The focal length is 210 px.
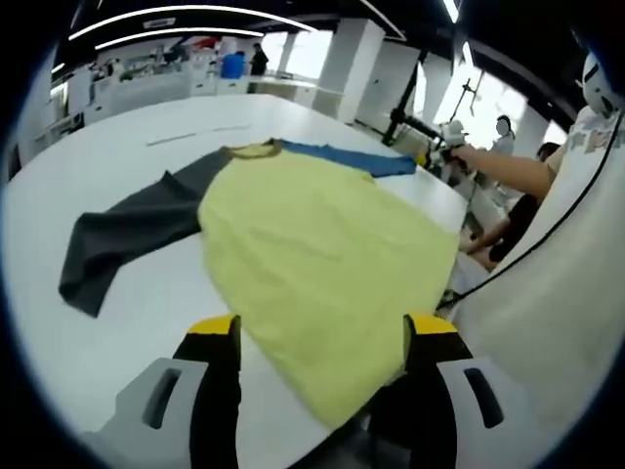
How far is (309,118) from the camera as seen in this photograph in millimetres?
718

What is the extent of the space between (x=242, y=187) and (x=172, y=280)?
0.171 meters

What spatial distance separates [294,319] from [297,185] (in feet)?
0.711

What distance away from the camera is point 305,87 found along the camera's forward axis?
2.532 meters

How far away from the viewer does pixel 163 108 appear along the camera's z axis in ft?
1.794

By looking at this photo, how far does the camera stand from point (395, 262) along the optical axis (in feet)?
0.832

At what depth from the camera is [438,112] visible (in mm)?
3313

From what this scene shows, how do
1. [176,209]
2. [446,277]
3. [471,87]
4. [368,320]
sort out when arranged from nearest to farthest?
[368,320], [176,209], [446,277], [471,87]

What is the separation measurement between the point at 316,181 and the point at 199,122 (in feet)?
1.389

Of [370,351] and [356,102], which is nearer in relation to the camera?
[370,351]

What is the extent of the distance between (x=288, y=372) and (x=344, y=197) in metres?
0.265

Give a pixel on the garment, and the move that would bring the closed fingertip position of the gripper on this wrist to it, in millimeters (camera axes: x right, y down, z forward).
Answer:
(312, 254), offset (-6, -24, 104)

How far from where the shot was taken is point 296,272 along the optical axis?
8.05 inches

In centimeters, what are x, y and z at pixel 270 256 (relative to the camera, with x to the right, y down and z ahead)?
(-5.2, 2.7, 20.9)

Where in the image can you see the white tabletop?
(146,294)

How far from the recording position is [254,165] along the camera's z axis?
0.337 m

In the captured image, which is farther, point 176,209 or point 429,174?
point 429,174

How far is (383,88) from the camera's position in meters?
3.790

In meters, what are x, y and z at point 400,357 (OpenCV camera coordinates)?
(0.076, 0.121, 0.160)
